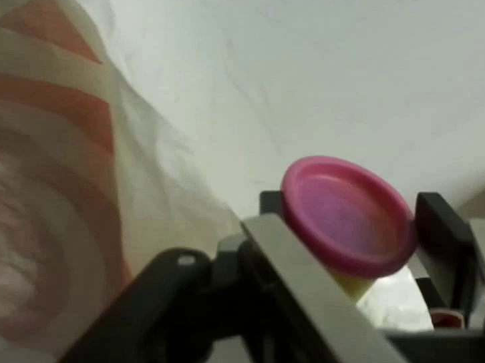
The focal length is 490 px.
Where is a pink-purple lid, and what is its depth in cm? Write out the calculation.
Pixel: (347, 213)
Endpoints: (295, 162), (400, 268)
Apparent size = √((400 - 295)² + (268 - 162)²) = 149 px
True size ≈ 4.9 cm
Distance from the camera = focal length · true size / apparent size = 490 · 4.9 / 149 = 16.1 cm
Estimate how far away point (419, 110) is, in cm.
26.7
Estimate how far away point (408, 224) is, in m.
0.16
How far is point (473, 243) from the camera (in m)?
0.13
